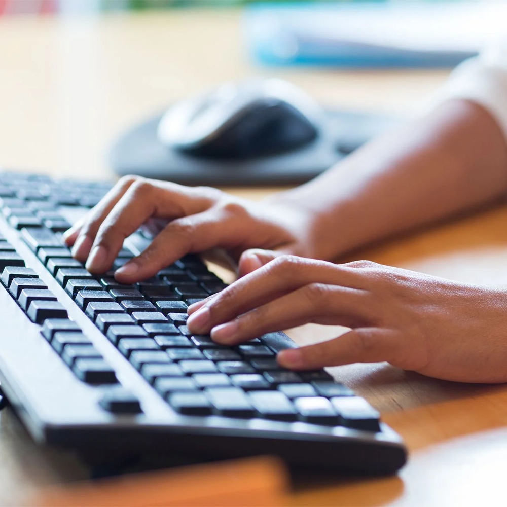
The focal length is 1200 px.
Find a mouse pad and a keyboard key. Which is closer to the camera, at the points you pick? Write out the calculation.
Mouse pad: pixel (245, 171), depth ≈ 72.8 cm
Keyboard key: pixel (357, 413), depth ≈ 42.5 cm
Depths: 42.5 < 72.8
Closer: keyboard key
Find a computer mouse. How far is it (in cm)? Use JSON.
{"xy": [242, 120], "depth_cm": 73.1}
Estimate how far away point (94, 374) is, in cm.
42.0
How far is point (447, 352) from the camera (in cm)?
48.5
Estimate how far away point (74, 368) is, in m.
0.43
